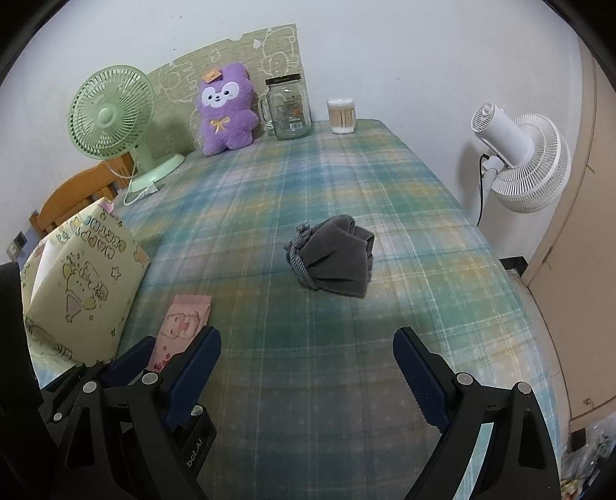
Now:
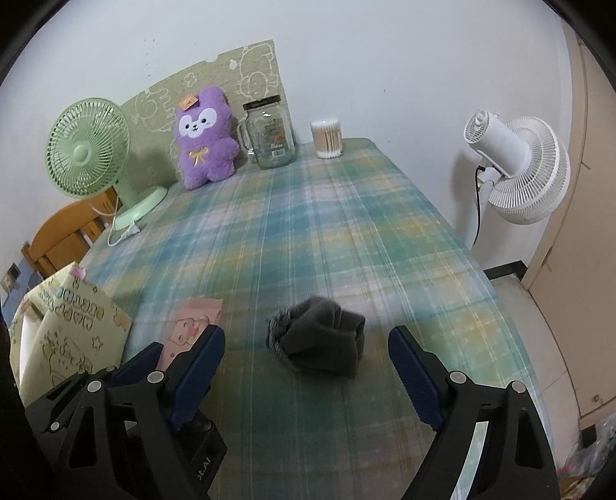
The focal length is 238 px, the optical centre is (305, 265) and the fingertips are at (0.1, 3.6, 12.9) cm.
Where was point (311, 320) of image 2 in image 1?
[331, 225]
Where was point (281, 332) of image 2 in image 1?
[302, 242]
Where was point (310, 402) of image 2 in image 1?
[321, 318]
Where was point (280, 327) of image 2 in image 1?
[302, 238]
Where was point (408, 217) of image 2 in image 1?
[413, 182]
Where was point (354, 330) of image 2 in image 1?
[365, 240]
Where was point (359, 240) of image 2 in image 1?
[369, 195]
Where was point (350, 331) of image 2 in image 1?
[363, 239]
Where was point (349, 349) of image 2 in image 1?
[362, 257]
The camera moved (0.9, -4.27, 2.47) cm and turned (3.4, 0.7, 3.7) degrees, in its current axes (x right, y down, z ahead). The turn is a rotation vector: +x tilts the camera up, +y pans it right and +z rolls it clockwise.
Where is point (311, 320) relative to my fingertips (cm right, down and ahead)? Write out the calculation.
Same point in image 1: (331, 225)
Lens distortion: small
Corrected for the turn = (331, 225) rotated by (-3.4, -0.7, -3.7) degrees = (326, 238)
Shift in y = 238 - 320 = -82 px
Pixels from centre = 238 - 265 = -27 px
Depth = (focal length * move down - pixels from centre * move ahead) / shift = (238 * (-4.27) - (-27) * 2.47) / (-82) = (-1016.26 - (-66.69)) / (-82) = -949.57 / (-82) = 11.6 cm
Right of the camera = (x - centre x) * depth / focal length = (311 - 305) * 11.6 / 238 = 0.3 cm
Down from the camera = (y - centre y) * depth / focal length = (320 - 265) * 11.6 / 238 = 2.7 cm
Offset = (right, down, depth) - fingertips = (0.3, 2.7, 11.6) - (0.1, 3.6, 12.9) = (0.2, -0.9, -1.3) cm
Between the fingers? maybe
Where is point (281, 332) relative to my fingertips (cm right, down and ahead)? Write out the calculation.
Same point in image 1: (302, 242)
Lens distortion: small
Corrected for the turn = (302, 242) rotated by (-3.4, -0.7, -3.7) degrees = (298, 257)
Shift in y = 257 - 332 = -75 px
Pixels from centre = 257 - 265 = -8 px
Depth = (focal length * move down - pixels from centre * move ahead) / shift = (238 * (-4.27) - (-8) * 2.47) / (-75) = (-1016.26 - (-19.76)) / (-75) = -996.5 / (-75) = 13.3 cm
Right of the camera ≈ -1.4 cm
Down from the camera ≈ 3.9 cm
Offset = (right, down, depth) - fingertips = (-1.4, 3.9, 13.3) - (0.1, 3.6, 12.9) = (-1.5, 0.3, 0.4) cm
Between the fingers? yes
